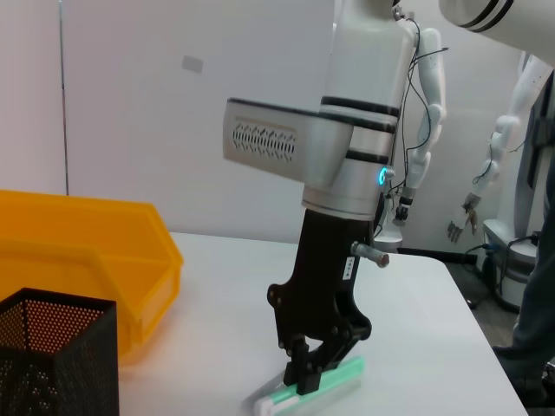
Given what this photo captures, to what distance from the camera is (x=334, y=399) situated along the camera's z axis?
448mm

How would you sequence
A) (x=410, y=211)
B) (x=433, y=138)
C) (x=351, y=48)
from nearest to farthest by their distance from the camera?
(x=351, y=48), (x=433, y=138), (x=410, y=211)

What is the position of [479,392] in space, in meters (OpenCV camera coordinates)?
(0.184, 0.162, 0.474)

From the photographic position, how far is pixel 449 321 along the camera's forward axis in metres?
0.603

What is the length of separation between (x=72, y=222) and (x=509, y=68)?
8.456 ft

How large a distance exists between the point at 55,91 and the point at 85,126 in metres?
0.064

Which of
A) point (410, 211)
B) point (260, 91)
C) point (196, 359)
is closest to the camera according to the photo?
point (196, 359)

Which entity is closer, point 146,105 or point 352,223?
point 352,223

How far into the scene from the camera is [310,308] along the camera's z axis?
0.387 meters

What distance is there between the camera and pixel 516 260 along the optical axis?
2461mm

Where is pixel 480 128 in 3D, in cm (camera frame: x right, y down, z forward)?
(107.0, -41.9, 272.6)

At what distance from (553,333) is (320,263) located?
1.299 meters

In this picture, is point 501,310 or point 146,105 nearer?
point 146,105

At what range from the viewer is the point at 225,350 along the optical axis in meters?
0.513

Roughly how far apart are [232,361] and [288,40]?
1.556 ft

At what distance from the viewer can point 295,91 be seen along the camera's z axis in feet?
2.564

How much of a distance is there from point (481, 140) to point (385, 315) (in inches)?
94.01

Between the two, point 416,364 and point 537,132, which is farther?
point 537,132

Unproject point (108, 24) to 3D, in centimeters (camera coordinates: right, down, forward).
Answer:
(-23.6, -27.1, 77.5)

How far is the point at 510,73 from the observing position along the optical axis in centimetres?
262.7

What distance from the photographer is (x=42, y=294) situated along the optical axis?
36.8cm

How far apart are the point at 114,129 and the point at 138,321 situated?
45.5 centimetres

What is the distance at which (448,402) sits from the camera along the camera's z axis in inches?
17.97
